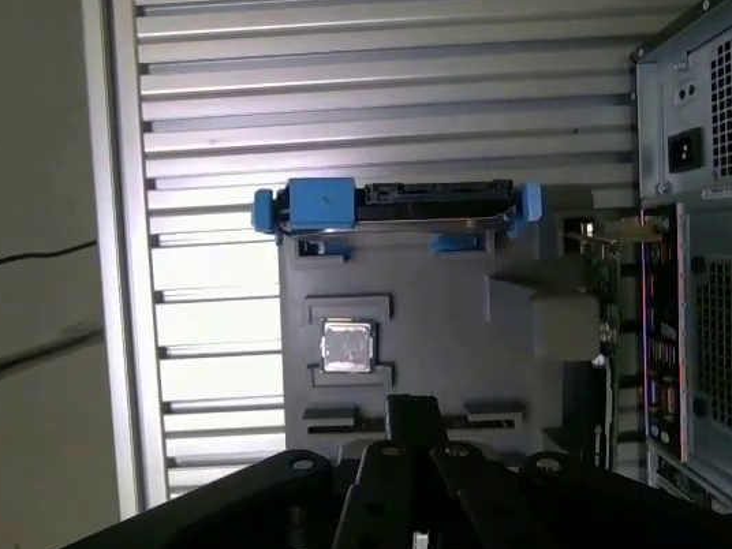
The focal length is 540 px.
Input: Distance from camera to the hard drive at (399,202): does it exceed 9.4 centimetres? (yes/no)
Output: Yes
Input: The spot at (74,96) and the square processor chip at (346,344): which of them is farther from the lens?
Output: The spot at (74,96)
Input: From this vantage point, how far off is the ram at (496,414)? Give it in cm.
Output: 35.3 centimetres
